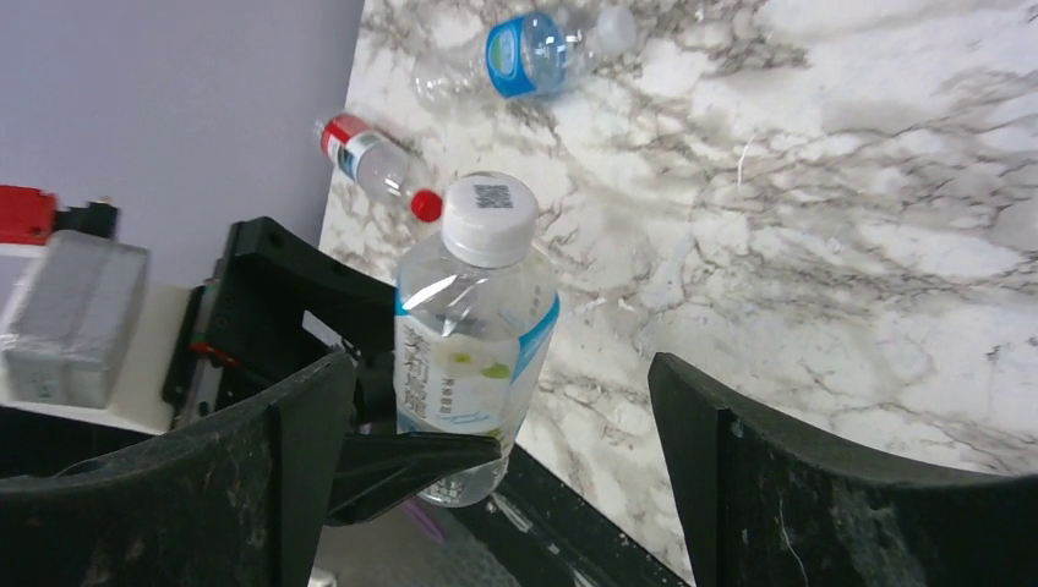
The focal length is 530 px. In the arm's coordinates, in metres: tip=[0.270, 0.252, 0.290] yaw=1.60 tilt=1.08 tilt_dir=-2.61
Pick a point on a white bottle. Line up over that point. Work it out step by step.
White bottle: pixel (477, 290)
Spot straight below the gripper: (787, 323)
Gap right in the picture ~ -0.027 m
Gap up in the picture ~ 0.021 m
Picture right, in the arm's axes = (cos(yaw), sin(yaw)) = (cos(1.60), sin(1.60)) = (-0.029, 1.000)
Picture up, in the arm's axes = (-sin(yaw), cos(yaw)) = (-1.000, -0.029)
Move = gap right * picture right + gap up * picture up = -0.027 * (-0.029, 1.000) + 0.021 * (-1.000, -0.029) = (-0.020, -0.028) m
New position = tip + move = (0.270, 0.252) + (-0.020, -0.028) = (0.250, 0.224) m
Distance to move = sqrt((-0.020)**2 + (-0.028)**2) = 0.034 m
Lined up before moving (within 0.02 m)? 0.034 >= 0.02, so no
